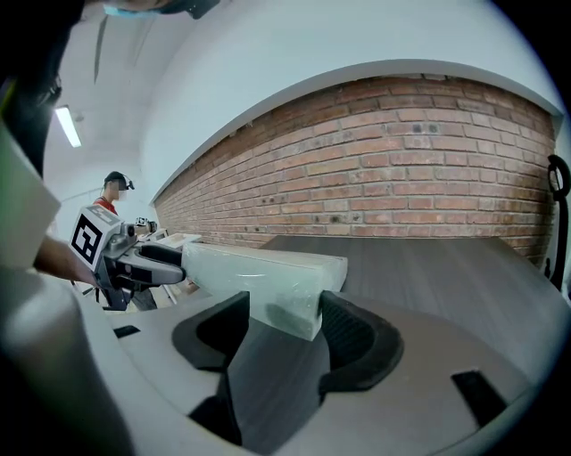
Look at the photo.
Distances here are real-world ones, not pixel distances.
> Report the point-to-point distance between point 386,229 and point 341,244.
Close to 21.6 centimeters.
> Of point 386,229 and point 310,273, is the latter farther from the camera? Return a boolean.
false
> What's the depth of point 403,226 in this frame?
It's roughly 46.4 centimeters from the lens.
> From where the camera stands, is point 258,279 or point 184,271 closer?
Point 258,279.
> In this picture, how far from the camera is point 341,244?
About 55.8 centimeters.
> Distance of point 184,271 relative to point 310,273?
I get 16.8 centimeters.
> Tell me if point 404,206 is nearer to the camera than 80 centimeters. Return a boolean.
true
